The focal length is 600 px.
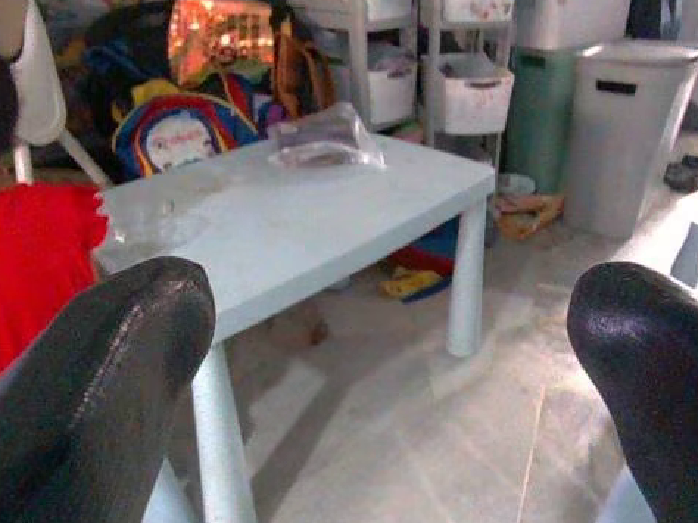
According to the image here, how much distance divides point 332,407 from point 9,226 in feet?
2.29

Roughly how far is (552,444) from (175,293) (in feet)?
3.75

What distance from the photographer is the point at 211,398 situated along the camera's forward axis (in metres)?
0.81

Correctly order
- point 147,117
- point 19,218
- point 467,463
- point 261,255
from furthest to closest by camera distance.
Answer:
point 147,117
point 467,463
point 261,255
point 19,218

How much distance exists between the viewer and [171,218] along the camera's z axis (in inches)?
38.05

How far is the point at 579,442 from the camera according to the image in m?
1.10

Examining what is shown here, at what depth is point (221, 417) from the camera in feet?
2.73

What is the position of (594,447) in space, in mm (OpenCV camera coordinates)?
(449, 340, 1092)

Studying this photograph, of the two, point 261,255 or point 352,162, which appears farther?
point 352,162

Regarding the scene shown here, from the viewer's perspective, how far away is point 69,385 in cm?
6.3

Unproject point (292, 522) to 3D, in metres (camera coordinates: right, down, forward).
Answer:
(-0.092, 0.426, 0.983)

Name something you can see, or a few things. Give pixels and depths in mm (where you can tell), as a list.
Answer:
- colourful backpack (175,134): 1329 mm
- grey bin (633,124)
- small white table (308,215): 977 mm

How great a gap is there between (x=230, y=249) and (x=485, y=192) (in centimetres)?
49.6

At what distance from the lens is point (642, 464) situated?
3.36 inches

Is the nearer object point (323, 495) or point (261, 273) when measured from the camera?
point (261, 273)

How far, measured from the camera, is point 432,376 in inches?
49.94

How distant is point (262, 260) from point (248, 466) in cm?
44.0

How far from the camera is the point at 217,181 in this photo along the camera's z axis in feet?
3.64
